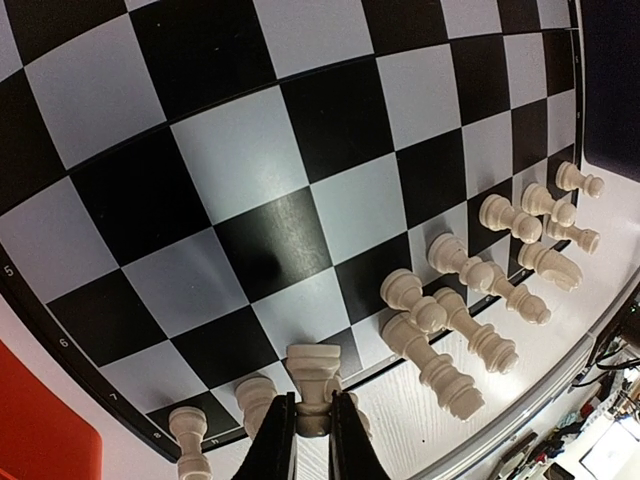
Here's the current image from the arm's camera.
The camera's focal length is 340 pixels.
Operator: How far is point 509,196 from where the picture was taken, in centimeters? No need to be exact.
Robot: 14cm
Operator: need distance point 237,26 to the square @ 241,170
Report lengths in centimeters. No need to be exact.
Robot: 4cm
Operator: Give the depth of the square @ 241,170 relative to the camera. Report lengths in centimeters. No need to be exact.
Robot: 9cm
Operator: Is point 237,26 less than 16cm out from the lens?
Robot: yes
